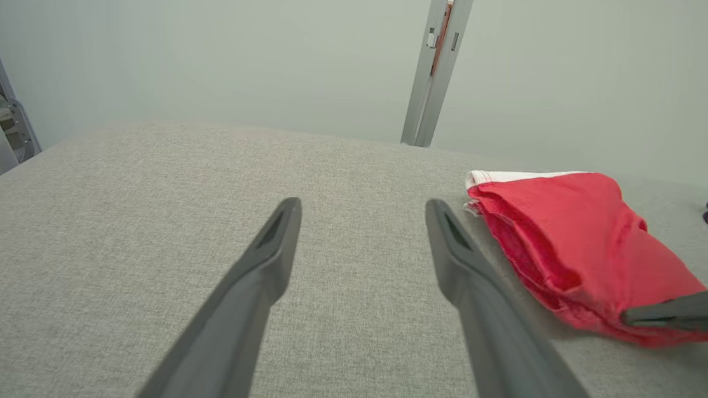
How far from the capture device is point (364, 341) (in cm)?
20.1

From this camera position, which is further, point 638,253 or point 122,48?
point 122,48

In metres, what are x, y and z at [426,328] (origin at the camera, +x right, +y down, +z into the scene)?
(0.049, 0.088, 0.212)

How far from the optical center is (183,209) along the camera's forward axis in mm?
277

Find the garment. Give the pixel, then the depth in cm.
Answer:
(579, 247), 23.7 cm

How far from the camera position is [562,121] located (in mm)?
736

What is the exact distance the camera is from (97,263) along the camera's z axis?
222 mm

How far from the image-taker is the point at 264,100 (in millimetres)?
729

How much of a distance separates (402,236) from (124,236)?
233mm

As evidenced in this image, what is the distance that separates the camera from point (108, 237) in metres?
0.242

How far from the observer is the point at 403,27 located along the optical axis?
0.631 meters

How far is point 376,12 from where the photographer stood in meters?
0.616

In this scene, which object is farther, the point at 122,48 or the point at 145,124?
the point at 122,48

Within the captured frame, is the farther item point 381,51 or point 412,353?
point 381,51

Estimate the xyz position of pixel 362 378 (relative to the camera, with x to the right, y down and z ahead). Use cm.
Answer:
(0.5, 10.7, 18.5)

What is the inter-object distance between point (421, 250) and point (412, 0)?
557mm

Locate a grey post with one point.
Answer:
(436, 56)

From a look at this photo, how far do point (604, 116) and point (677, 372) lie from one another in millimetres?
716

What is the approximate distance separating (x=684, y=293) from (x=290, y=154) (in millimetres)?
387
